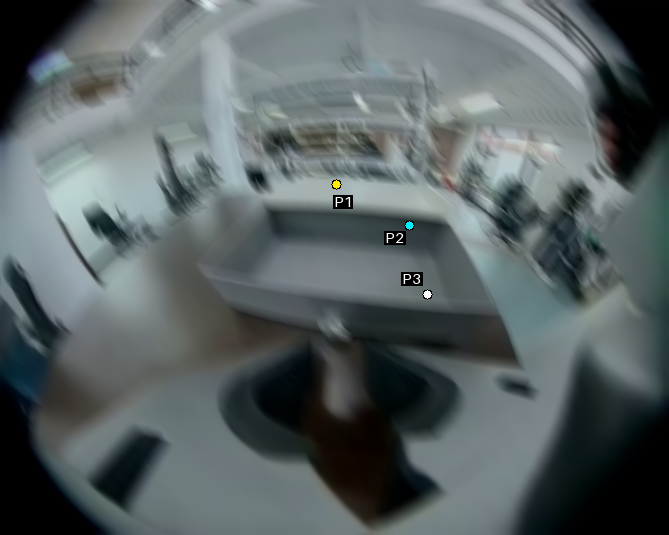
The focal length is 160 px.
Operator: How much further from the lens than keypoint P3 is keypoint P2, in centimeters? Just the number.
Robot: 2.9
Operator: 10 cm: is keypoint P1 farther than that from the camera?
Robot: yes
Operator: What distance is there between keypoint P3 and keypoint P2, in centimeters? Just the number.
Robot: 8.9
